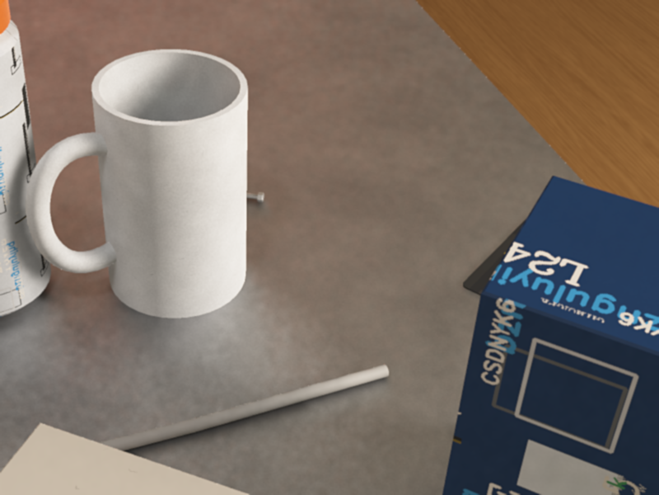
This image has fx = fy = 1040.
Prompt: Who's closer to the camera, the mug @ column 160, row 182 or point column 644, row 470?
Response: Point column 644, row 470

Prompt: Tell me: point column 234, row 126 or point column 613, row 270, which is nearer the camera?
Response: Point column 613, row 270

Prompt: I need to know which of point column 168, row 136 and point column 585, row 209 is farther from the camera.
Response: Point column 168, row 136

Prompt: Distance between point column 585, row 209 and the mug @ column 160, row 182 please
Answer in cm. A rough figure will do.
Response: Approx. 19cm

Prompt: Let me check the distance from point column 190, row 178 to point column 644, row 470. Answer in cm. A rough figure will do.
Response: Approx. 22cm

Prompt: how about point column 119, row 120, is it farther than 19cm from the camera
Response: Yes

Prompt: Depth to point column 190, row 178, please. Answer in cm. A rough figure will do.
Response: Approx. 45cm

